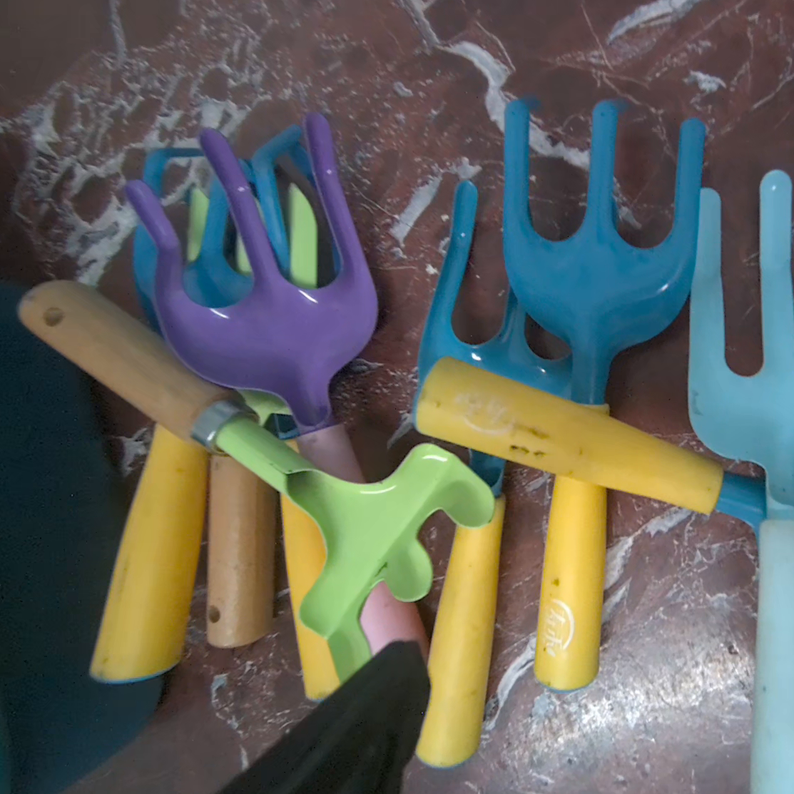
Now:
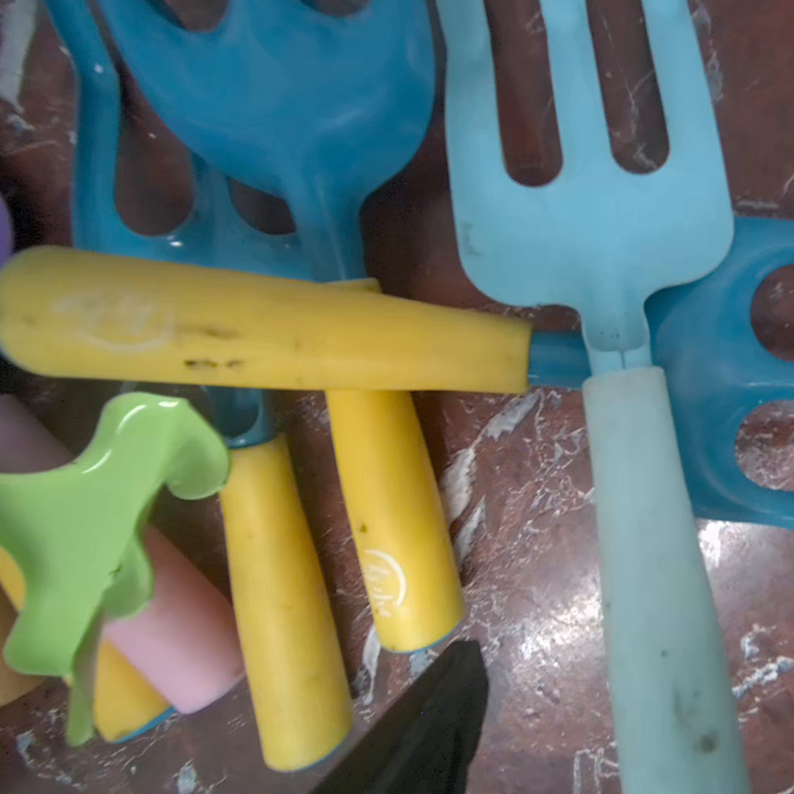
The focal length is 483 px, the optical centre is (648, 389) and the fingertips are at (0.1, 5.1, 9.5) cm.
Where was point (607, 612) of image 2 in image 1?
[762, 694]
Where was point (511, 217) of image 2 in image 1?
[724, 393]
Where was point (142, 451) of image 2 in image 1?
[419, 485]
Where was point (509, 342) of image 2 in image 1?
[710, 478]
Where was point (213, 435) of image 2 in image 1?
[486, 488]
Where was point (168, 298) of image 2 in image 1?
[515, 405]
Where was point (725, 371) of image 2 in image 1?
out of view
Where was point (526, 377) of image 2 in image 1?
[714, 505]
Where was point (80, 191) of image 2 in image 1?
[433, 306]
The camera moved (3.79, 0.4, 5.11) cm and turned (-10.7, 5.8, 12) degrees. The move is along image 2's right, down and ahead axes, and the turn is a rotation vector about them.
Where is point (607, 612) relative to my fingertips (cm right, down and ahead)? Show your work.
Same point in image 1: (762, 694)
Lens distortion: small
Without the rotation = (762, 694) rotated by (10.7, -5.8, -12) degrees = (749, 554)
Parallax in x = 749 − 607 = 142 px
Pixels from centre = 749 − 648 = 101 px
Depth = (focal length × move right − pixels from centre × move ahead) ÷ parallax = (483 × 3.79 − 101 × 5.11) ÷ 142 = (1830.57 − 516.11) ÷ 142 = 1314.46 ÷ 142 = 9.3 cm
Right of the camera ≈ -0.8 cm
Down from the camera ≈ 4.0 cm
From the fingertips = (right, down, depth) − fingertips = (-0.8, 4.0, 9.3) − (0.1, 5.1, 9.5) = (-0.9, -1.1, -0.2) cm
Between the fingers? maybe
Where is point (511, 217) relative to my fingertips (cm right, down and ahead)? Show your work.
Same point in image 1: (724, 393)
Lens distortion: small
Without the rotation = (724, 393) rotated by (10.7, -5.8, -12) degrees = (665, 292)
Parallax in x = 665 − 511 = 154 px
Pixels from centre = 665 − 648 = 17 px
Depth = (focal length × move right − pixels from centre × move ahead) ÷ parallax = (483 × 3.79 − 17 × 5.11) ÷ 154 = (1830.57 − 86.87) ÷ 154 = 1743.7 ÷ 154 = 11.3 cm
Right of the camera ≈ -3.2 cm
Down from the camera ≈ -3.8 cm
From the fingertips = (right, down, depth) − fingertips = (-3.2, -3.8, 11.3) − (0.1, 5.1, 9.5) = (-3.3, -8.9, 1.8) cm
Between the fingers? no
